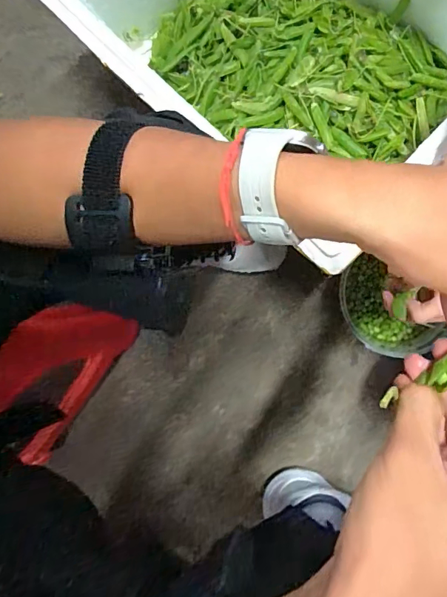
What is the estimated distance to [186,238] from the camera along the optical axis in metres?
0.261

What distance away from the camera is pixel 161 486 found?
2.825 ft

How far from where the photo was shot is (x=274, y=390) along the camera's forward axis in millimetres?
834

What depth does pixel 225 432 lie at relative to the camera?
85.2cm

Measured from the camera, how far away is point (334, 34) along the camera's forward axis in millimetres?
614

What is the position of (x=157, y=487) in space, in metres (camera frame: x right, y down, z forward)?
(-0.082, 0.274, 0.862)

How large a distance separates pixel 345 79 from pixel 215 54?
0.795 feet

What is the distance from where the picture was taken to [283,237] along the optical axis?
8.89 inches

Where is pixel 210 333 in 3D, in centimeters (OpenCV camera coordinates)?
(-0.7, 4.5, 84.3)

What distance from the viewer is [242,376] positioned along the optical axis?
33.25 inches

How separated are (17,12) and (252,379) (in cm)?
86.7

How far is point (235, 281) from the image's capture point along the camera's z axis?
80.9 centimetres

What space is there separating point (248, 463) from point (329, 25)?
0.738 meters

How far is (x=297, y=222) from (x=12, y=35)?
0.969 m

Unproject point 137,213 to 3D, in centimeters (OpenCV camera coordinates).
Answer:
(-4.3, -5.0, 25.2)

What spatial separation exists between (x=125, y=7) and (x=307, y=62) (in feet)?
1.096

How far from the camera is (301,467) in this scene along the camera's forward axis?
0.810 metres
